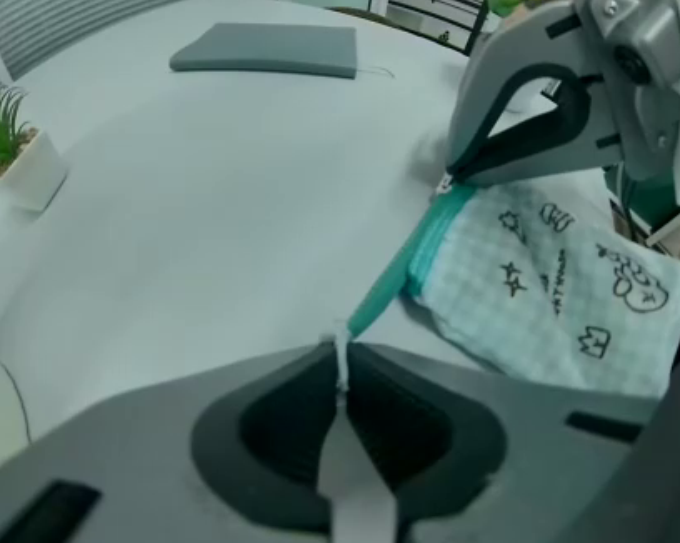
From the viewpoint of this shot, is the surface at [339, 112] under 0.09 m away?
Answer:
Nope.
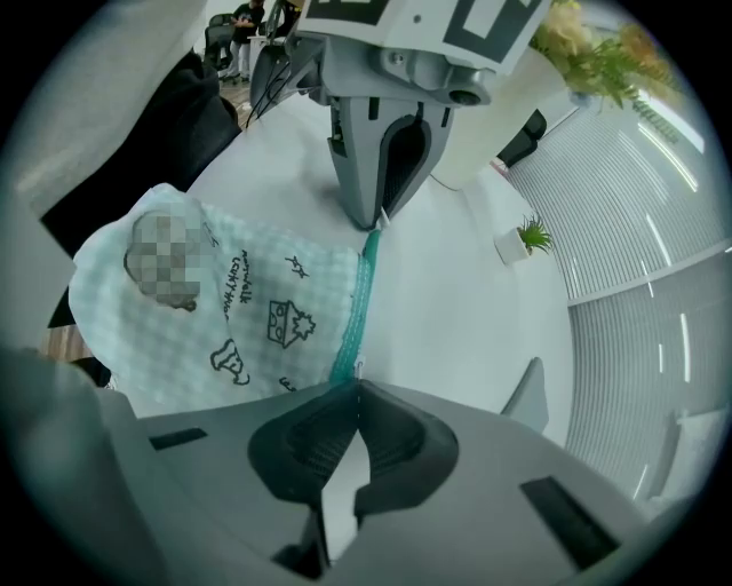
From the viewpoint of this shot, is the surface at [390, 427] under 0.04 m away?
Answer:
Nope.
